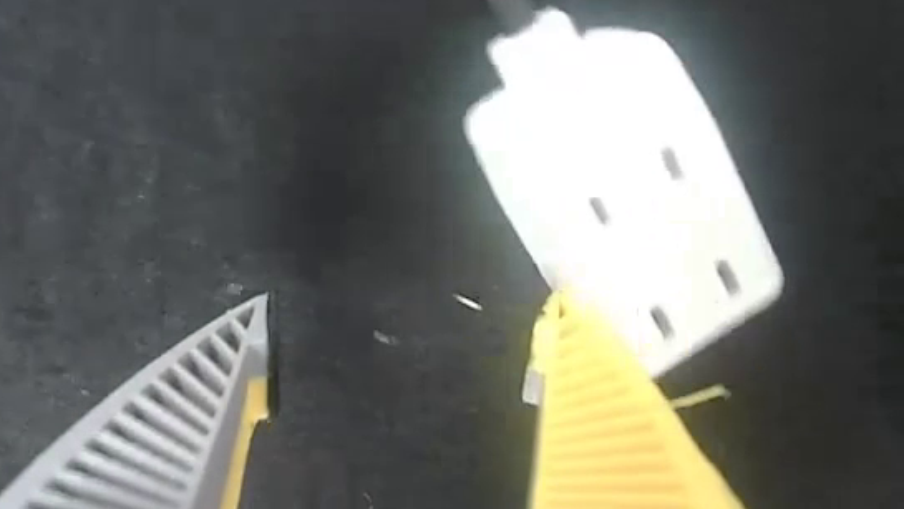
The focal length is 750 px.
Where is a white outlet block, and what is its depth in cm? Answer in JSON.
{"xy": [602, 156], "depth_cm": 10.8}
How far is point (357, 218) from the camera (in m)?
0.133
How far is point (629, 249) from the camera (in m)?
0.110
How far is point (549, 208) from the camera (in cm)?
10.9
